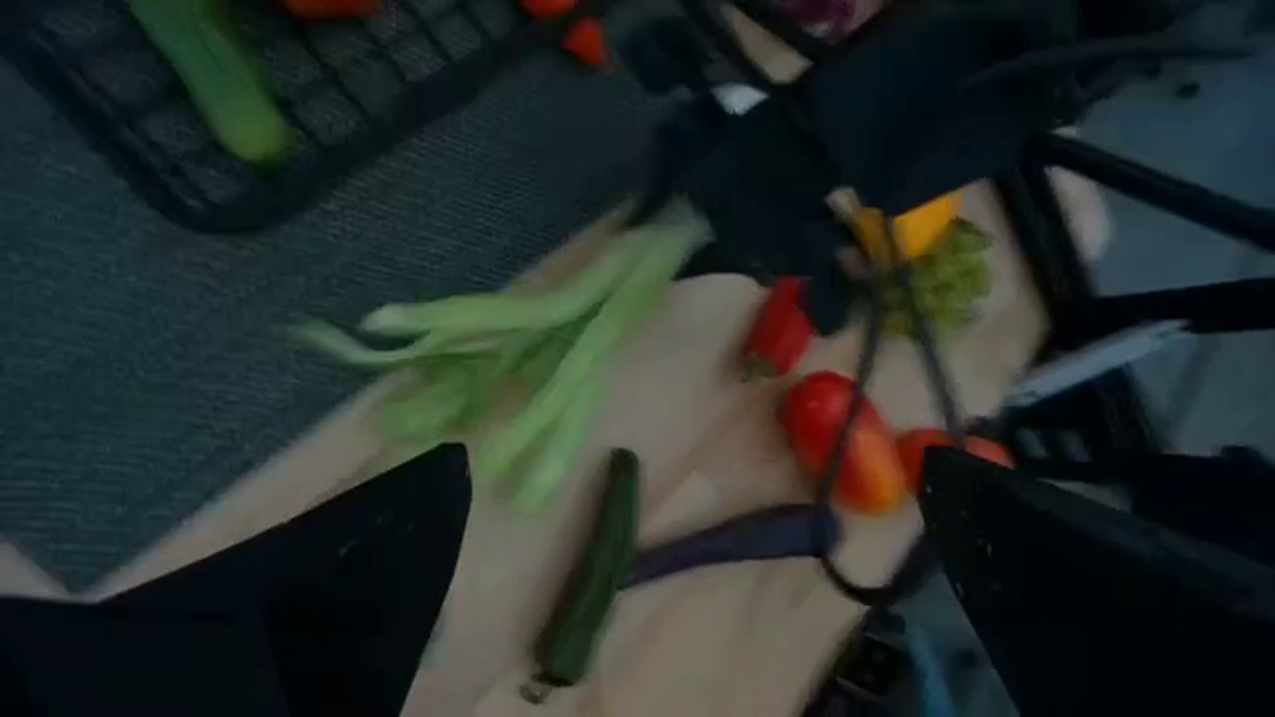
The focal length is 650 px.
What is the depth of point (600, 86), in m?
0.394
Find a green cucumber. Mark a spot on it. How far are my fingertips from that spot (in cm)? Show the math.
Where the fingertips would meet: pixel (702, 477), depth ≈ 11.0 cm
Green cucumber: pixel (214, 86), depth ≈ 26.0 cm
Ahead = object depth − fingertip depth = 26.0 − 11.0 = 15.0 cm
Right of the fingertips ≈ -18.4 cm
Down from the fingertips ≈ -13.2 cm
Straight-line distance = √(ahead² + right² + down²) = √(15.0² + (-18.4)² + (-13.2)²) = 27.2 cm
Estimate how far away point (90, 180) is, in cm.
26.5
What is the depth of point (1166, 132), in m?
3.047
